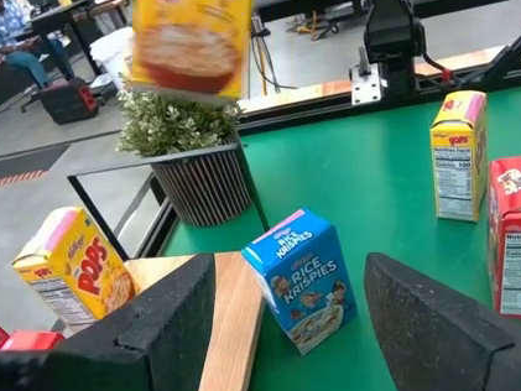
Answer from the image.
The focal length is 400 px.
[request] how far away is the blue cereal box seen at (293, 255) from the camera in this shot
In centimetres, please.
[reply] around 32.2 centimetres
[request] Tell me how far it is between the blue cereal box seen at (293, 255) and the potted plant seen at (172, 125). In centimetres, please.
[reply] around 25.3 centimetres
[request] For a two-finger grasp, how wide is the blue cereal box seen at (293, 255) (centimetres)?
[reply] around 7.5 centimetres
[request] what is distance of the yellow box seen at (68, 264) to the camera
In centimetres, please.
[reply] around 36.0 centimetres
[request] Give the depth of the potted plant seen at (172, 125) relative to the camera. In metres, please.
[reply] around 0.491 metres
